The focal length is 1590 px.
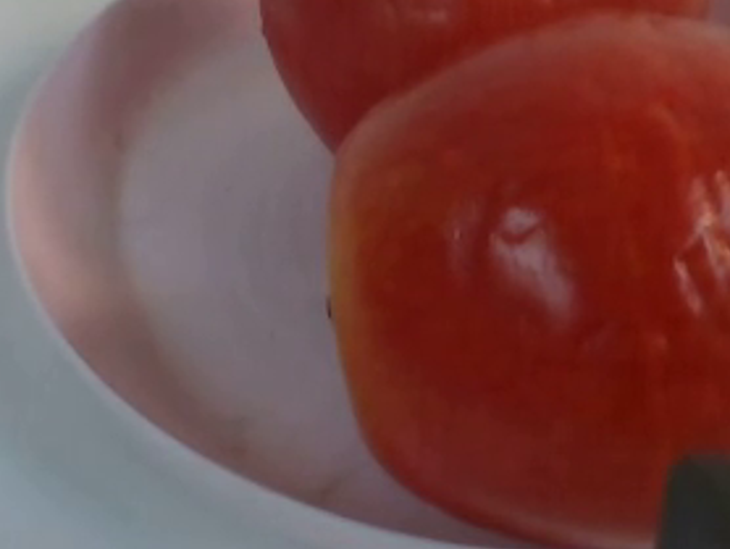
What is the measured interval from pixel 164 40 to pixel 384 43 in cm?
8.3

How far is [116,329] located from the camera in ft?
0.944

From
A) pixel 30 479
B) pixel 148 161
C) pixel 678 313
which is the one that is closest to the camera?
pixel 678 313

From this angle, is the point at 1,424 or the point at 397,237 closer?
the point at 397,237

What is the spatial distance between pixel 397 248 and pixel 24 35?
0.542 feet

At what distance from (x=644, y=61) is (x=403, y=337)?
50mm

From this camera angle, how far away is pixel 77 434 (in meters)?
0.275

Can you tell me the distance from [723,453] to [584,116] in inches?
1.87

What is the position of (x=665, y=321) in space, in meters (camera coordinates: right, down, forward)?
(0.038, 0.006, 0.209)

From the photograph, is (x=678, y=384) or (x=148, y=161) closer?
(x=678, y=384)

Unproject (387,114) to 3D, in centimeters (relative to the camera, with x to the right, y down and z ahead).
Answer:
(0.3, -2.4, 24.1)

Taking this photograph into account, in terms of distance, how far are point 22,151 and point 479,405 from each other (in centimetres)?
12.2

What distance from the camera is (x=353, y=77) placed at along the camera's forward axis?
0.281 metres

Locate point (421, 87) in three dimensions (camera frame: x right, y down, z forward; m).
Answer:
(0.008, -0.028, 0.243)

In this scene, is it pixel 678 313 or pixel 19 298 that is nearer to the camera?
pixel 678 313

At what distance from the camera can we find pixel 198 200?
31.7 centimetres

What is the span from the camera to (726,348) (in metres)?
0.210

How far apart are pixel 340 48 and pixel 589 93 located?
7.1 centimetres

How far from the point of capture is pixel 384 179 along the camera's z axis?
0.754 feet

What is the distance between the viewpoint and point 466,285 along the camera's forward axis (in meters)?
0.217

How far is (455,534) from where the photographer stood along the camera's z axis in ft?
0.861

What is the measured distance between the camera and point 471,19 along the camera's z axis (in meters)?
0.265

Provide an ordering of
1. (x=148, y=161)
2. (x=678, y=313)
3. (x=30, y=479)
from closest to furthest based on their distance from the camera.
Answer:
(x=678, y=313)
(x=30, y=479)
(x=148, y=161)
